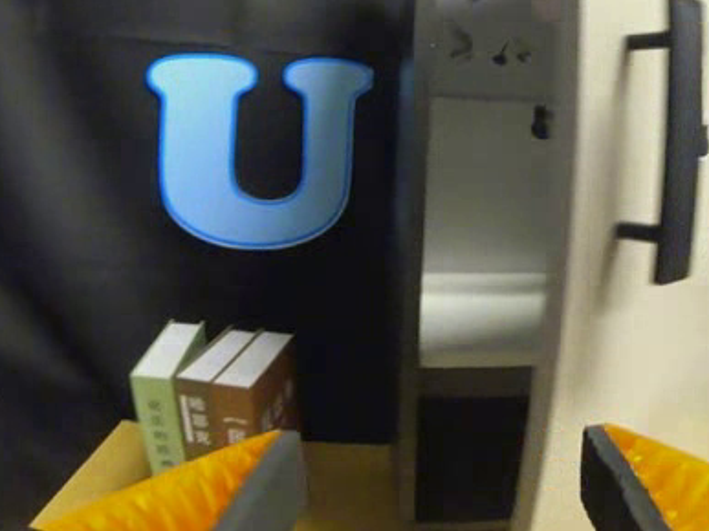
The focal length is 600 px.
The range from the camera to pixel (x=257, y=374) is 558 mm.
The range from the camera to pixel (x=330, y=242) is 871 mm.
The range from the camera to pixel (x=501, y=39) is 681 mm.
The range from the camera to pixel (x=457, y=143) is 721 mm.
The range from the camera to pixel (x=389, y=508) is 679 mm.
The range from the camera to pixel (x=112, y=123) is 783 mm.
